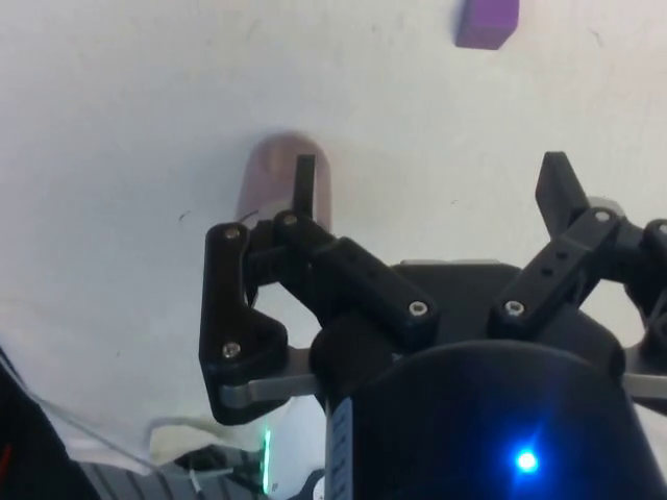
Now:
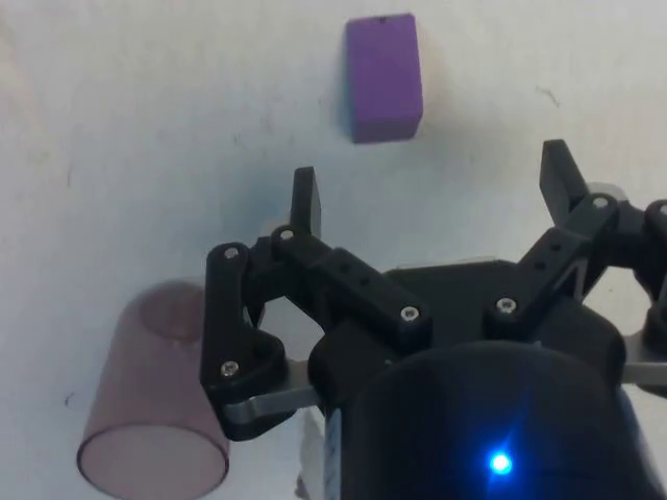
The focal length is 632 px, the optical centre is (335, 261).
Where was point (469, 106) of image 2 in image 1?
[540, 32]
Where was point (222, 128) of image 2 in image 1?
[366, 16]
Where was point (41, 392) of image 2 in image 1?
[164, 205]
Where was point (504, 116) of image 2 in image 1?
[562, 44]
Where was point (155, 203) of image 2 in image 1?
[300, 66]
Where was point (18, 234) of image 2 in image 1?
[194, 71]
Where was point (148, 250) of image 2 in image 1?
[282, 102]
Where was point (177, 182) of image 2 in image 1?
[321, 52]
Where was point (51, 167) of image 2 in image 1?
[237, 23]
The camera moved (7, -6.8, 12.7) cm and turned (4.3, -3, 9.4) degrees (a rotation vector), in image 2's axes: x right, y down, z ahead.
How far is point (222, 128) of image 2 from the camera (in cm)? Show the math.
Match in image 1: (366, 16)
Lens distortion: small
With the camera's turn undone = (366, 16) rotated by (-4.3, 3, -9.4) degrees = (362, 64)
Disparity in x = 362 − 222 = 140 px
Pixels from centre = 362 − 335 = 27 px
Depth = (focal length × move right − pixels from centre × move ahead) / disparity = (632 × 7 − 27 × 12.7) / 140 = (4424 − 342.9) / 140 = 4081.1 / 140 = 29.2 cm
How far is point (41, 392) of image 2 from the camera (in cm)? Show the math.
Match in image 1: (164, 205)
Lens distortion: small
With the camera's turn undone = (164, 205) rotated by (-4.3, 3, -9.4) degrees = (196, 278)
Disparity in x = 196 − 41 = 155 px
Pixels from centre = 196 − 335 = -139 px
Depth = (focal length × move right − pixels from centre × move ahead) / disparity = (632 × 7 − (-139) × 12.7) / 155 = (4424 − (-1765.3)) / 155 = 6189.3 / 155 = 39.9 cm
